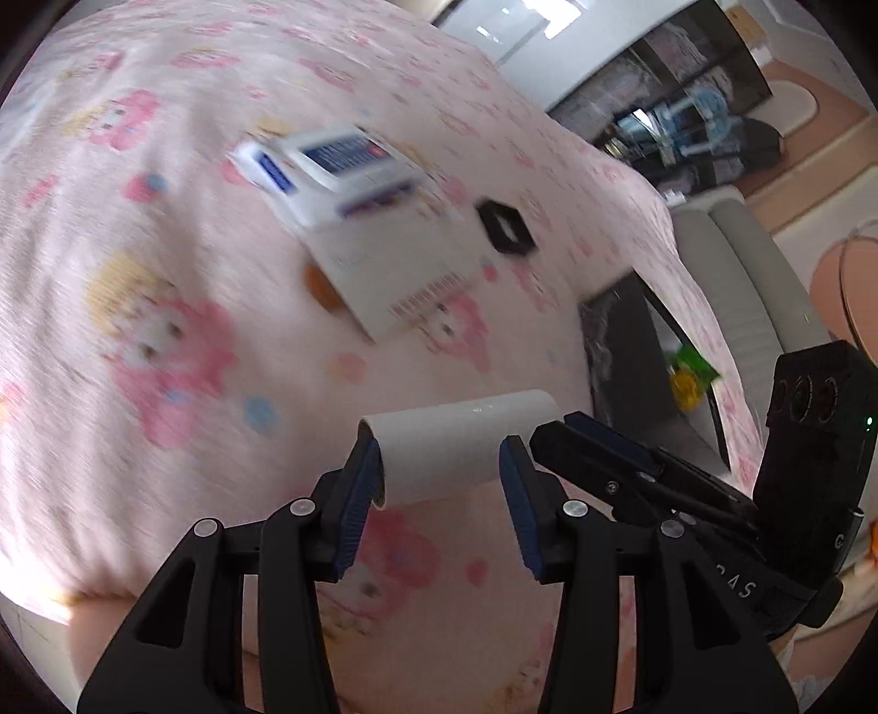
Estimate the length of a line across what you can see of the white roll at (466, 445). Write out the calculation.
Real span ≈ 3.4 cm
Endpoints: (459, 403), (473, 487)
Apparent span = √((473 − 459)² + (487 − 403)²) = 85 px
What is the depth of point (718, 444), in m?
0.413
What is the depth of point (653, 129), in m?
1.378
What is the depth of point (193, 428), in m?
0.118
